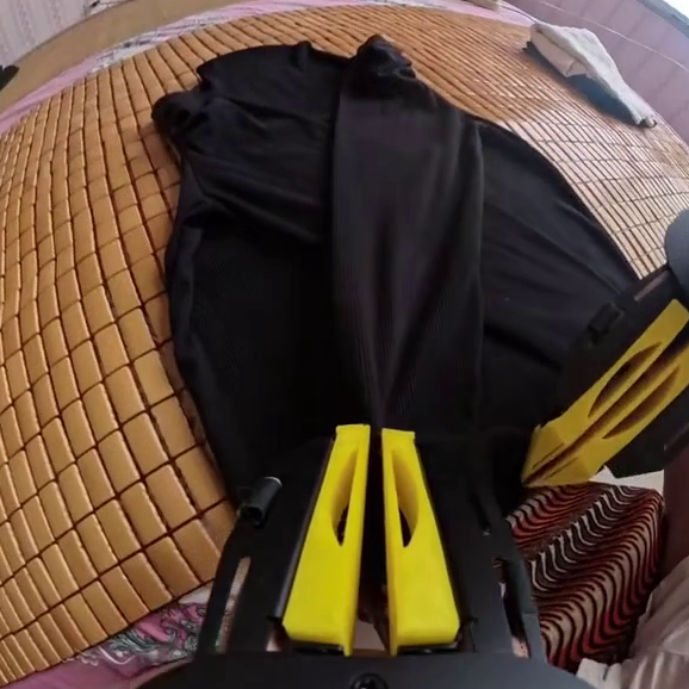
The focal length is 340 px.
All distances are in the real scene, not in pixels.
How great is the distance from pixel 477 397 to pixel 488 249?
14.1 cm

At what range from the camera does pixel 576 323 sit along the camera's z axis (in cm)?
27.1

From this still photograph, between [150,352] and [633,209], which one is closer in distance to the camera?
[150,352]

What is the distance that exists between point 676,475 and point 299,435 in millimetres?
398

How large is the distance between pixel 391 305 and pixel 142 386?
0.196 m

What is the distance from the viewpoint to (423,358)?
0.237 metres

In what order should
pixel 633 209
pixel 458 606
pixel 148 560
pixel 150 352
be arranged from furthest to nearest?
pixel 633 209, pixel 150 352, pixel 148 560, pixel 458 606

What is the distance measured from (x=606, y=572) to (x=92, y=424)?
1.521 feet

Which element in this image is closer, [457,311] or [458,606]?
[458,606]

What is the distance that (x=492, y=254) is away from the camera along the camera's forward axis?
0.287 meters

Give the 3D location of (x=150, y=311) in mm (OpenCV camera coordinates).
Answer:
(-158, -33, 256)

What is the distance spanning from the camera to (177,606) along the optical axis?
0.582 ft

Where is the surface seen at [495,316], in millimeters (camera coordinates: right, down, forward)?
(121, -27, 259)

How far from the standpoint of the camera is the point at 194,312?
0.813 ft

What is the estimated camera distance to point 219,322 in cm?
24.6

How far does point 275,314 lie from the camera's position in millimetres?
250

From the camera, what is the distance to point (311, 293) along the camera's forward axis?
257 mm

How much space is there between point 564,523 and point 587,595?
0.316 feet

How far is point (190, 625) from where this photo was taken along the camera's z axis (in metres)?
0.178

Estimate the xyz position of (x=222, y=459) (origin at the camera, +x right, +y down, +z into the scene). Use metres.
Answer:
(-0.083, 0.072, 0.207)

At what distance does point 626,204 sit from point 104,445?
27.31 inches

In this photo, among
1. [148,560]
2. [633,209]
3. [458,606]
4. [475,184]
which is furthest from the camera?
[633,209]

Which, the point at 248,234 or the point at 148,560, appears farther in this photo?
the point at 248,234
